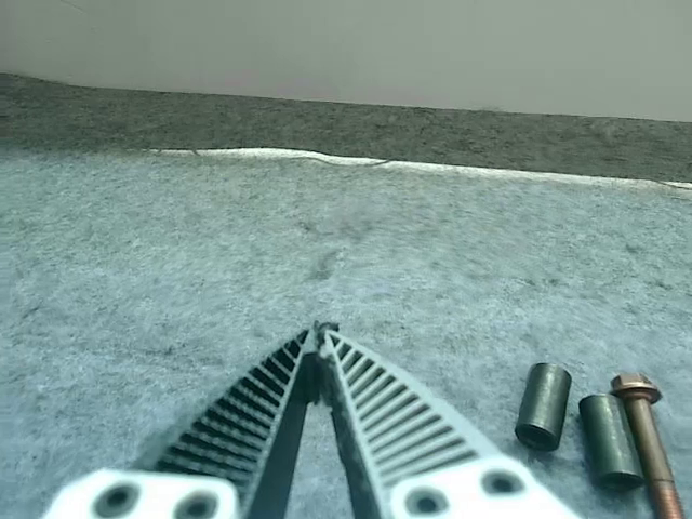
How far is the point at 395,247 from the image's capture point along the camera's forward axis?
304 mm

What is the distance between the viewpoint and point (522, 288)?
0.276m

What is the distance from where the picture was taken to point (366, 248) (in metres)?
0.303

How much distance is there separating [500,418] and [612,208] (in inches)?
7.40

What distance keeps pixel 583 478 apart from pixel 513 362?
0.190 feet

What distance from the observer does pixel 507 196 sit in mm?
341

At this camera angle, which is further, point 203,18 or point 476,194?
point 203,18

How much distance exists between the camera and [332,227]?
1.049 feet

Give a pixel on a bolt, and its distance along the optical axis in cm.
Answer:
(648, 443), 19.9 cm

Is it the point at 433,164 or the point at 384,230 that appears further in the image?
the point at 433,164

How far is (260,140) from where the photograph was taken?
405mm

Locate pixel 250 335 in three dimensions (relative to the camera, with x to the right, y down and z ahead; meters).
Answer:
(-0.050, 0.040, 0.256)

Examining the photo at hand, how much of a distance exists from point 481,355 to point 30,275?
264 mm

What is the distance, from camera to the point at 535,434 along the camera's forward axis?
0.202m

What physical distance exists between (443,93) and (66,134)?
1.083 feet

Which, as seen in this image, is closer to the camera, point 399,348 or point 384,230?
point 399,348

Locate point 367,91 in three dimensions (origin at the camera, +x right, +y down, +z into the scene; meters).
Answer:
(0.019, -0.154, 0.449)

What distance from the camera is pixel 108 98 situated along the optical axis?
1.536 feet
